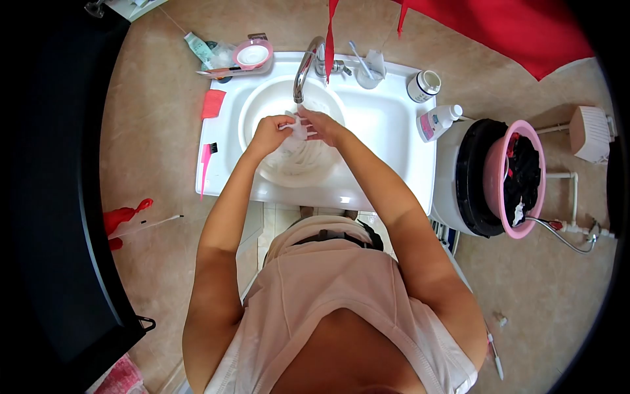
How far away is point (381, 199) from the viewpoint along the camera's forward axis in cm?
36.4

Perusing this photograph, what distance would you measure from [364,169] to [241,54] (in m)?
0.472

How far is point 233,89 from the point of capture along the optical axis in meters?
0.603

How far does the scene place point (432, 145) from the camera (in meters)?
0.582

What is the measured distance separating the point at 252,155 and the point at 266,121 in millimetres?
82

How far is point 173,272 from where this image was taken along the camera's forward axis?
478mm

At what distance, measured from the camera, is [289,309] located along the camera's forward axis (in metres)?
0.233

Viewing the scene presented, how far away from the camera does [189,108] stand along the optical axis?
517 millimetres

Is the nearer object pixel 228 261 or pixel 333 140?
pixel 228 261

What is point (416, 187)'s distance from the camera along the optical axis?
61.0 centimetres

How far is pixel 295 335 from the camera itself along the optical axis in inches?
7.69

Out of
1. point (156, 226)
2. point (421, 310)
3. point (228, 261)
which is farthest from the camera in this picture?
point (156, 226)

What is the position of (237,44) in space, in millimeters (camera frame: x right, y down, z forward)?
(-238, -434, 470)

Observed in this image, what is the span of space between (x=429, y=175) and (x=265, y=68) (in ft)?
2.023

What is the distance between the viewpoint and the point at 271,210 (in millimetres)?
1435

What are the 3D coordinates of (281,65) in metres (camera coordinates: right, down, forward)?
(-0.118, -0.415, 0.596)

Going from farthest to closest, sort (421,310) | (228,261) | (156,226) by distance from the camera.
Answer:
(156,226)
(228,261)
(421,310)

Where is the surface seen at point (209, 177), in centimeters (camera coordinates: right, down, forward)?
(-35.9, -3.2, 61.7)

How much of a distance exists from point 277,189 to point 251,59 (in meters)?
0.405

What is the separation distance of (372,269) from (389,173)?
0.183 m

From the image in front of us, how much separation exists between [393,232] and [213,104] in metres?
0.661

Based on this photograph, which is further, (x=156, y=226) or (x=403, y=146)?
(x=403, y=146)
